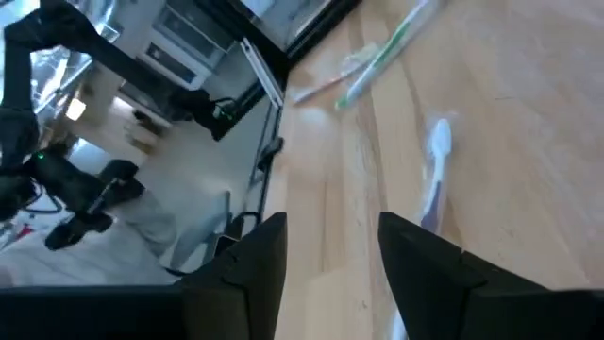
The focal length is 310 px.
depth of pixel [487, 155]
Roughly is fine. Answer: Estimated at 8 in.
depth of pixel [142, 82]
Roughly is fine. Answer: Estimated at 25 in.
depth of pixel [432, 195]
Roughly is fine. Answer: Estimated at 8 in.
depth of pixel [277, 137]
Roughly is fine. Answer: Estimated at 19 in.
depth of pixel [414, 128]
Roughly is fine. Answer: Estimated at 10 in.
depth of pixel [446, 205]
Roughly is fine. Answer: Estimated at 8 in.
